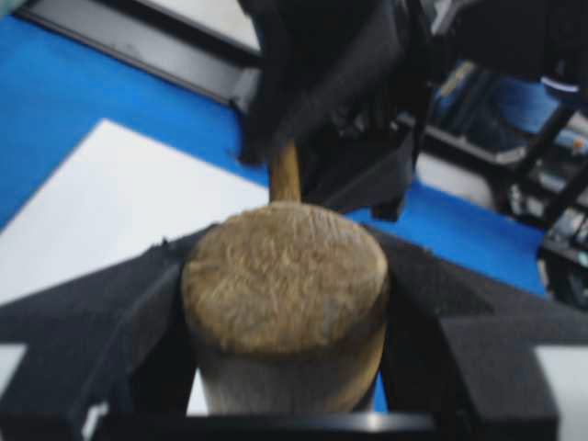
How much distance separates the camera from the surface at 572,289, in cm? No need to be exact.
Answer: 67 cm
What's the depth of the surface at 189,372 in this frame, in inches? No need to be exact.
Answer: 5 in
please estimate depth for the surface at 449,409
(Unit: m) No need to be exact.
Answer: 0.09 m
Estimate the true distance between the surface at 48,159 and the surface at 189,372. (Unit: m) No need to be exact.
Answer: 0.41 m
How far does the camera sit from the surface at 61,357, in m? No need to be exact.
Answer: 0.09 m
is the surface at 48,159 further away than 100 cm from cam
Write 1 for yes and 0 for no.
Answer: 0
